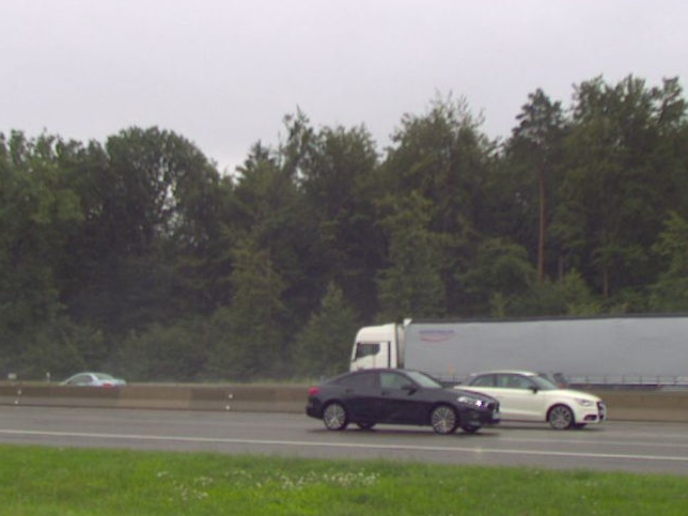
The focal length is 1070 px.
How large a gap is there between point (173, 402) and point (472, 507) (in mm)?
28748

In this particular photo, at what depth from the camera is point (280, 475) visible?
13.7 meters

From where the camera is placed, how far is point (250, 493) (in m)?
12.9

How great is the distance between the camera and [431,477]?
43.7ft

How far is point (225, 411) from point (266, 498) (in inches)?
1002

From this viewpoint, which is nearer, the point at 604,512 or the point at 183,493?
the point at 604,512

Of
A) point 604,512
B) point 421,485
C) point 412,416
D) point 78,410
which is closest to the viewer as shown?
point 604,512

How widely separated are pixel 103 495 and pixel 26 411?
3080 cm

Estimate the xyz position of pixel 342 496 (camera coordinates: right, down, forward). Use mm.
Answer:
(-17, 2742, 12450)

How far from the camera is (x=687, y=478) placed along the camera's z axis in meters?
12.5

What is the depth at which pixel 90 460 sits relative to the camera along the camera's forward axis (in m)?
15.7

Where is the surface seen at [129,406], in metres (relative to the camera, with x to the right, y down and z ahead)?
(-8.21, 5.52, 40.11)

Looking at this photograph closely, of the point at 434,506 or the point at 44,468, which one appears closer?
the point at 434,506

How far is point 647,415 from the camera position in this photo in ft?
103

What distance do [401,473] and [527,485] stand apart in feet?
5.68

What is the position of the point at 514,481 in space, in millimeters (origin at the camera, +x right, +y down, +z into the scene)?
(2038, 2610, 12742)

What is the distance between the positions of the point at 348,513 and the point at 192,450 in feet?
21.4

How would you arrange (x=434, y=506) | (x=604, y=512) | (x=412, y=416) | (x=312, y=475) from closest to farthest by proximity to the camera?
(x=604, y=512), (x=434, y=506), (x=312, y=475), (x=412, y=416)

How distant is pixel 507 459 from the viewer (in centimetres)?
1603

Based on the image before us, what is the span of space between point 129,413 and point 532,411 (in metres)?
18.8

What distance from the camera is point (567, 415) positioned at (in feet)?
86.3

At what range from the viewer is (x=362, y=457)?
15946 mm

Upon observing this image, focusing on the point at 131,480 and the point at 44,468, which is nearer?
the point at 131,480
